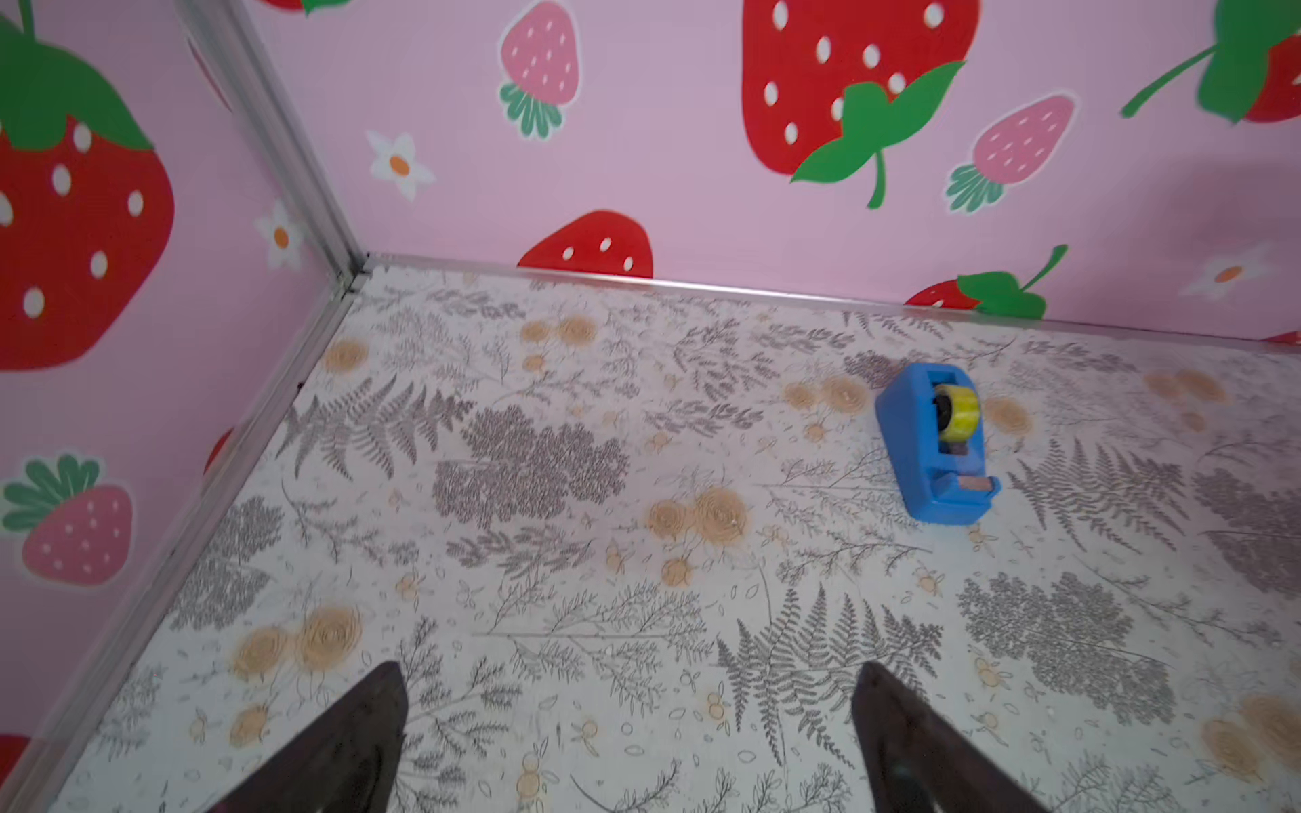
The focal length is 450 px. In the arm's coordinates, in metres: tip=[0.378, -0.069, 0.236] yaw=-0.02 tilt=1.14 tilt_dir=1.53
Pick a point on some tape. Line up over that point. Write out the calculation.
Tape: pixel (957, 411)
Where the gripper would land: (622, 758)
Error right in the picture ≈ 0.241 m
Error up in the picture ≈ 0.190 m
Picture right, in the arm's axes = (cos(yaw), sin(yaw)) = (cos(-0.02), sin(-0.02)) = (1.000, -0.020)
Picture up, in the arm's axes = (-sin(yaw), cos(yaw)) = (0.020, 1.000)
Move = error right × picture right + error up × picture up = 0.241 × (1.000, -0.020) + 0.190 × (0.020, 1.000) = (0.245, 0.185) m
New position = tip + move = (0.378, -0.069) + (0.245, 0.185) = (0.623, 0.116) m
Distance to move = √(0.245² + 0.185²) = 0.307 m
Lined up already (within 0.02 m)? 0.307 ≥ 0.02, so no
